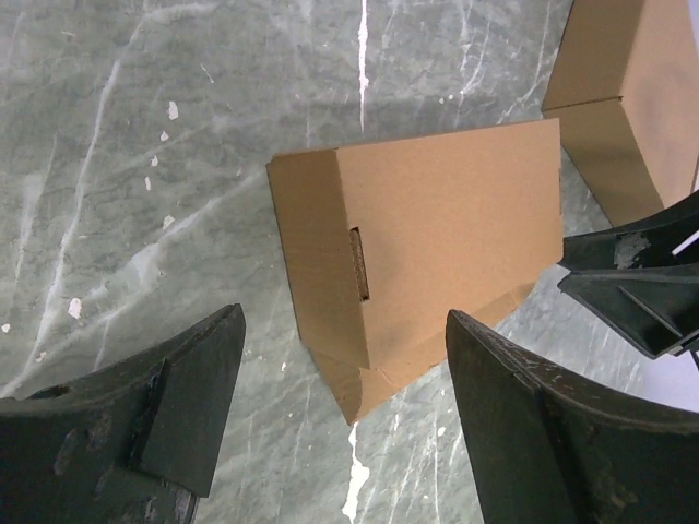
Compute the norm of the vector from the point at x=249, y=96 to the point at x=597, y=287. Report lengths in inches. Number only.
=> 9.7
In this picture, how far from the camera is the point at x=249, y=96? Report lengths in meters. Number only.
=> 0.188
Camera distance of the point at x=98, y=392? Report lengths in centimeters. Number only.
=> 7.9
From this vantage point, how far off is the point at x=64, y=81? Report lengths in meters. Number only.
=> 0.143
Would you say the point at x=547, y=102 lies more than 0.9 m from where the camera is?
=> No
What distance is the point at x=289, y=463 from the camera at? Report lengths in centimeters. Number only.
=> 22.0
